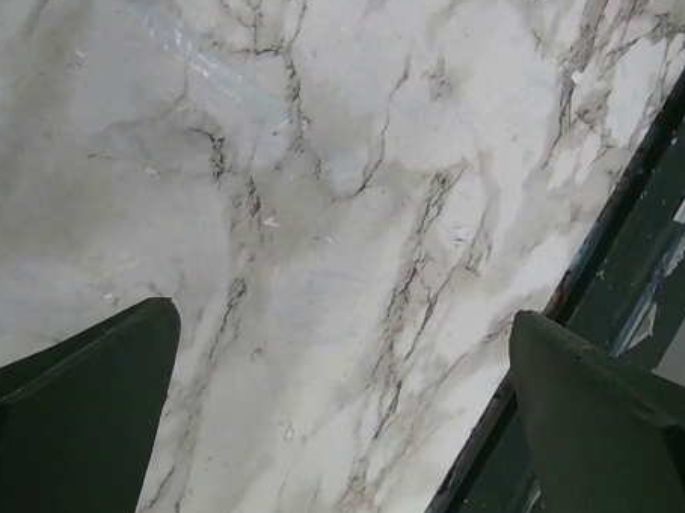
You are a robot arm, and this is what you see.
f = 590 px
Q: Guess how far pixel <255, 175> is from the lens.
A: It's roughly 0.201 m from the lens.
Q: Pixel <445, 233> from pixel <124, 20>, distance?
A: The distance is about 0.152 m.
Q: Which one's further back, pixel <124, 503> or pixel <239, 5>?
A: Pixel <239, 5> is more distant.
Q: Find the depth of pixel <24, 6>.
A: 0.151 m.
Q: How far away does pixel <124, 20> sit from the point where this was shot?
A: The depth is 0.164 m.
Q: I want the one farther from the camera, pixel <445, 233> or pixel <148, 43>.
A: Pixel <445, 233>, it's more distant.
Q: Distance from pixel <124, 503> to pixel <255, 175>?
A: Around 0.113 m.
